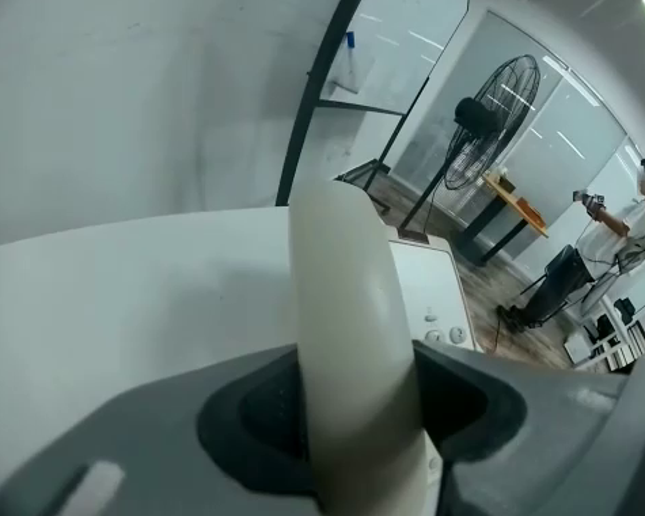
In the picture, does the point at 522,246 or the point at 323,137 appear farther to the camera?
the point at 522,246

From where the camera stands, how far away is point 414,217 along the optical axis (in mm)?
1910

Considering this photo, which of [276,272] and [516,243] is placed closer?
[276,272]

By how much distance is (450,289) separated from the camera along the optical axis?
0.160 metres

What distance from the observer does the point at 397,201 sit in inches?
77.33

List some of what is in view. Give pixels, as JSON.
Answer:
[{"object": "handset", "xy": [348, 338]}]

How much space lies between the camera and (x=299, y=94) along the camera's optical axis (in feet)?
2.334

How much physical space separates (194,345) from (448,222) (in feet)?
8.644

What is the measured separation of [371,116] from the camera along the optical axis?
1.363 metres

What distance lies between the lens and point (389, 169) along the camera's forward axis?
2.314m

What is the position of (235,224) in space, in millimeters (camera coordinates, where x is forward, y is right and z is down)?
(206, -90, -33)

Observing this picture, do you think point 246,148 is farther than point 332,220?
Yes

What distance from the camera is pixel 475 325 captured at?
1247 millimetres

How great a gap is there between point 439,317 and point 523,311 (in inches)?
83.40

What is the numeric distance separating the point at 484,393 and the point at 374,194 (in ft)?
6.577

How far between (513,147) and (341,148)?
1.924 metres

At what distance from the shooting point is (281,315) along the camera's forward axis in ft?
0.530

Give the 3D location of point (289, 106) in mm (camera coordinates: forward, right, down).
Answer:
(730, -155, -621)
